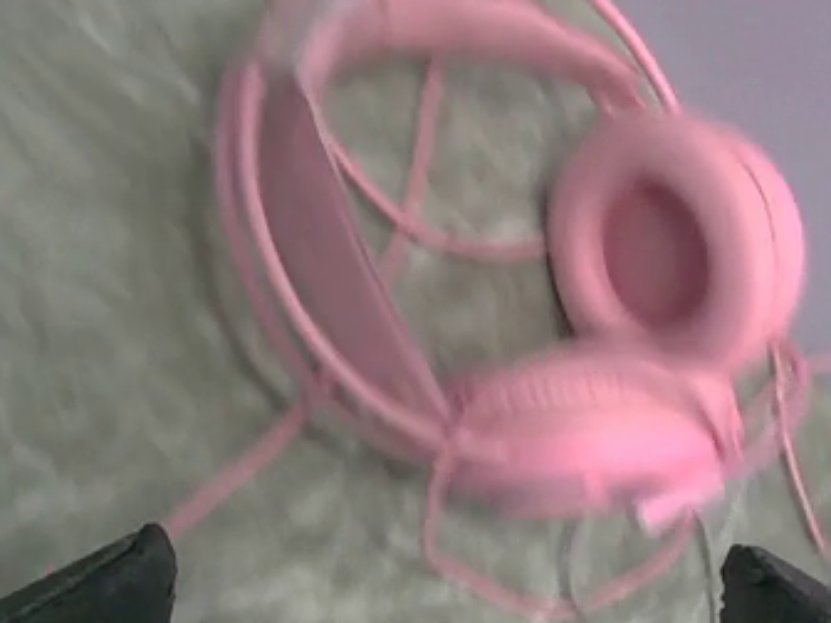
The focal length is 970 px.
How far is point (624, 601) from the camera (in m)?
0.452
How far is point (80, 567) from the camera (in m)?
0.126
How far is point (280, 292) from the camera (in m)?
0.275
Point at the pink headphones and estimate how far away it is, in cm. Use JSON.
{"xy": [676, 248], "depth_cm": 35.9}
